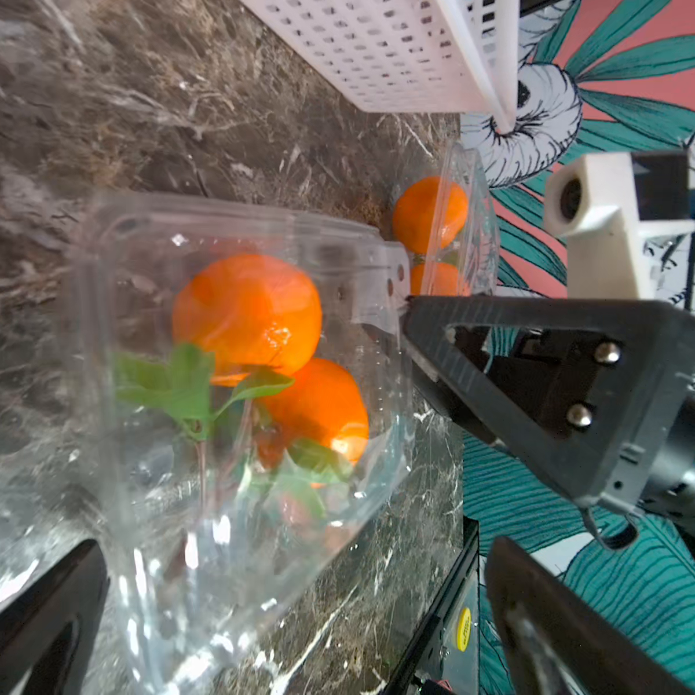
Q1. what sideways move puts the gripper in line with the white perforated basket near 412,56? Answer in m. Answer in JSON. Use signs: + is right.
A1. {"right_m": 0.066}

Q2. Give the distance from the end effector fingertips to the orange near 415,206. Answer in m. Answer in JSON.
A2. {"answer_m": 0.301}

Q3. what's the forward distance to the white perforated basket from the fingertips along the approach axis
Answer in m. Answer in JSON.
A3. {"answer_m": 0.193}

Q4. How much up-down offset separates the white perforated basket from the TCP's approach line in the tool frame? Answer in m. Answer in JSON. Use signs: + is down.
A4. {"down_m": -0.120}

